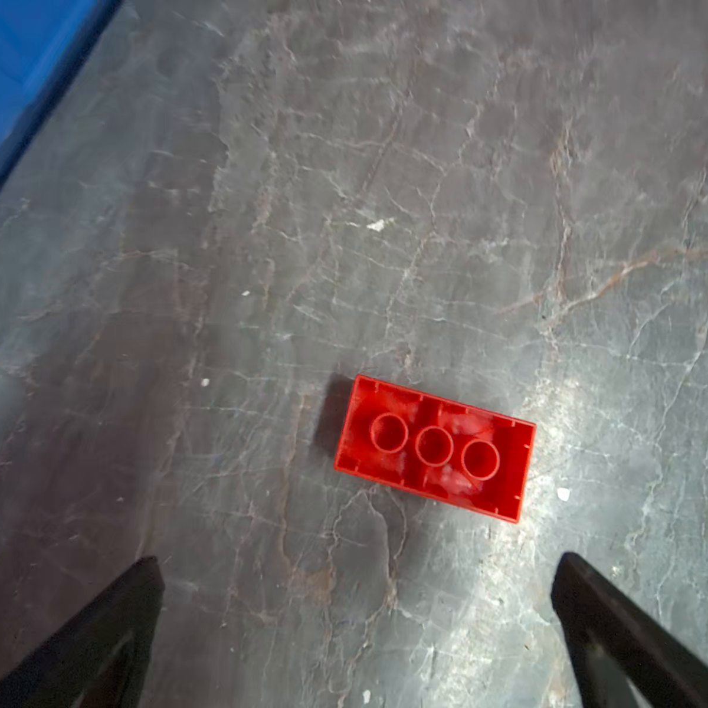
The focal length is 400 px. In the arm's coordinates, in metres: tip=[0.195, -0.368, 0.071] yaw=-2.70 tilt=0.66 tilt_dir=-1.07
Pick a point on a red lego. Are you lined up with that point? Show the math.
Red lego: pixel (422, 443)
Spot straight below the gripper: (360, 523)
Offset right in the picture ≈ 0.022 m
Offset up in the picture ≈ 0.028 m
Picture right, in the arm's axes = (cos(yaw), sin(yaw)) = (cos(-2.70), sin(-2.70)) = (-0.904, -0.427)
Picture up, in the arm's axes = (-sin(yaw), cos(yaw)) = (0.427, -0.904)
Move = offset right × picture right + offset up × picture up = 0.022 × (-0.904, -0.427) + 0.028 × (0.427, -0.904) = (-0.008, -0.035) m
Target = tip + move = (0.195, -0.368) + (-0.008, -0.035) = (0.187, -0.403) m
Length of the move = √((-0.008)² + (-0.035)²) = 0.036 m
Lined up (within 0.02 m)? 0.036 ≥ 0.02, so no
